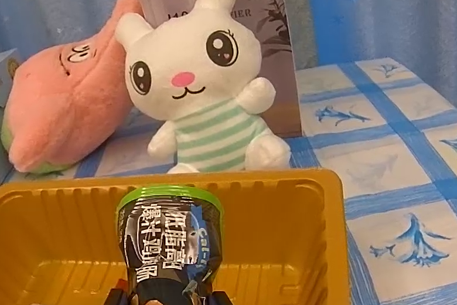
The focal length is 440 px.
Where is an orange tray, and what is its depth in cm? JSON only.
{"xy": [43, 241], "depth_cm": 36.0}
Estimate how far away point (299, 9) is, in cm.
56.1
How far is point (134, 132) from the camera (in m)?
0.543
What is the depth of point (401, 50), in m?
0.561
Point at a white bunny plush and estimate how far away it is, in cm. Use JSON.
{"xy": [193, 70], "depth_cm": 34.1}
